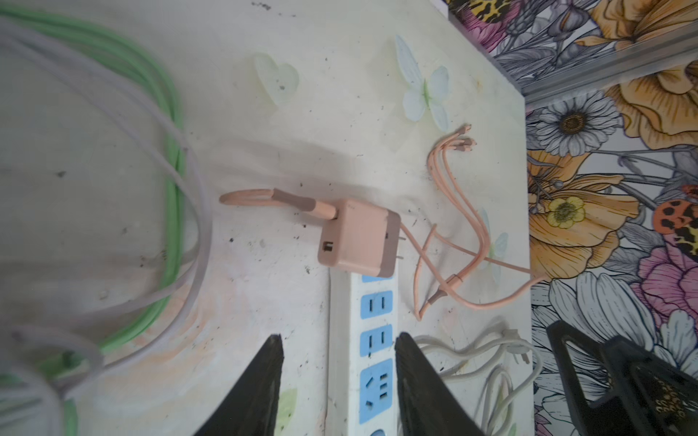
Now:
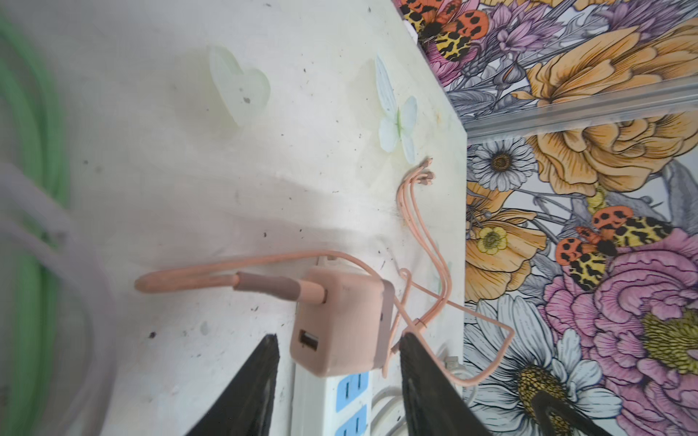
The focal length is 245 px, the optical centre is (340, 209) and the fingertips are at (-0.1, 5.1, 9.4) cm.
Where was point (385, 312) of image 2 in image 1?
[391, 233]
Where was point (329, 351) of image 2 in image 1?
[340, 248]
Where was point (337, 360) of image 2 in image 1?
[347, 256]
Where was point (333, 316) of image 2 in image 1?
[343, 226]
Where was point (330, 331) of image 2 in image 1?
[340, 236]
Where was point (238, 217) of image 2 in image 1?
[280, 170]
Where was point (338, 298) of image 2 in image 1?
[345, 213]
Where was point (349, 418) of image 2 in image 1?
[374, 328]
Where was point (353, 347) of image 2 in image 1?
[361, 251]
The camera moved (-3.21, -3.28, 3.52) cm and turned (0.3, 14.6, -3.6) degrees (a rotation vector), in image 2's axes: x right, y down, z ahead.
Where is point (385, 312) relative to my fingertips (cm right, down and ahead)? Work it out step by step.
Same point in image 1: (391, 233)
Lens distortion: small
Without the rotation = (391, 233) rotated by (-0.3, -14.6, 3.6) degrees = (326, 235)
Disparity in y = 235 - 312 = -77 px
Pixels from centre = 235 - 209 = 26 px
Depth = (focal length × move down - pixels from centre × move ahead) / disparity = (245 × (-3.28) - 26 × 3.52) / (-77) = (-803.6 - 91.52) / (-77) = -895.12 / (-77) = 11.6 cm
Right of the camera ≈ 2.2 cm
Down from the camera ≈ 4.5 cm
From the fingertips = (right, down, depth) - fingertips = (2.2, 4.5, 11.6) - (-0.1, 5.1, 9.4) = (2.3, -0.6, 2.2) cm
Would closing now pinch that exact spot? no
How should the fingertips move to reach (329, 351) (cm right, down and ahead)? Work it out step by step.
Same point in image 1: (340, 248)
Lens distortion: small
Without the rotation = (340, 248) rotated by (-0.3, -14.6, 3.6) degrees = (274, 249)
Disparity in y = 249 - 351 = -102 px
Pixels from centre = 249 - 209 = 40 px
Depth = (focal length × move down - pixels from centre × move ahead) / disparity = (245 × (-3.28) - 40 × 3.52) / (-102) = (-803.6 - 140.8) / (-102) = -944.4 / (-102) = 9.3 cm
Right of the camera ≈ -0.4 cm
Down from the camera ≈ 5.0 cm
From the fingertips = (right, down, depth) - fingertips = (-0.4, 5.0, 9.3) - (-0.1, 5.1, 9.4) = (-0.3, -0.1, -0.1) cm
Would closing now pinch that exact spot? yes
